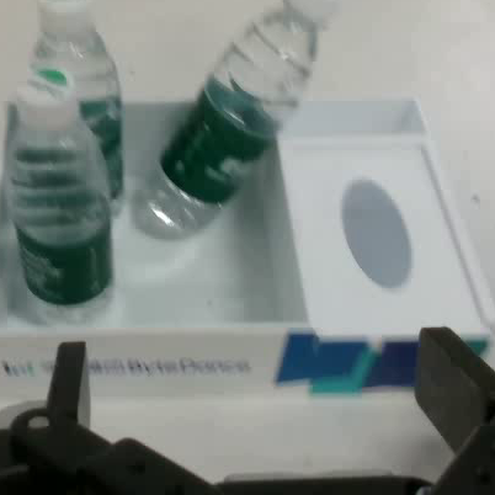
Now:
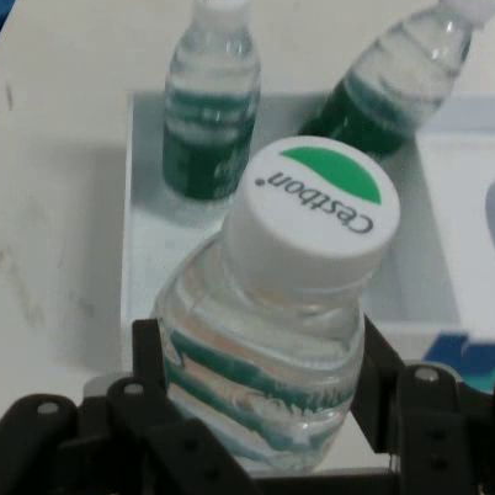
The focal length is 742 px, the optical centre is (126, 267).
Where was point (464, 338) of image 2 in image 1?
[313, 336]
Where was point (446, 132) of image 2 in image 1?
[314, 133]
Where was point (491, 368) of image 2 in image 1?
[351, 368]
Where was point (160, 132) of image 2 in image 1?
hidden
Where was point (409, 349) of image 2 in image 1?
[266, 347]
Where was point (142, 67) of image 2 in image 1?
hidden
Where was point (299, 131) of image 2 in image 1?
[173, 137]
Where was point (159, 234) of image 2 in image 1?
hidden
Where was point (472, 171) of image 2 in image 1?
[335, 171]
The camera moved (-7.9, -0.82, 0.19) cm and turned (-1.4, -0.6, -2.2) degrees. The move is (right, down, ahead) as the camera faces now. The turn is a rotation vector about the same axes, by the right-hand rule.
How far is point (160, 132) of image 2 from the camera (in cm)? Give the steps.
In image 1: hidden, so can't triangulate
Depth by eye ≈ 55.7 cm
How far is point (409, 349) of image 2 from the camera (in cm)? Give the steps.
In image 1: (266, 347)
Lens distortion: small
With the camera's turn undone = (266, 347) rotated by (1.4, 0.6, 2.2) degrees = (271, 334)
Shift in x = 271 − 409 = -138 px
Pixels from centre = 271 − 126 = 145 px
Depth = (focal length × move right − pixels from centre × move ahead) ÷ shift = (742 × (-7.9) − 145 × 0.19) ÷ (-138) = (-5861.8 − 27.55) ÷ (-138) = -5889.35 ÷ (-138) = 42.7 cm
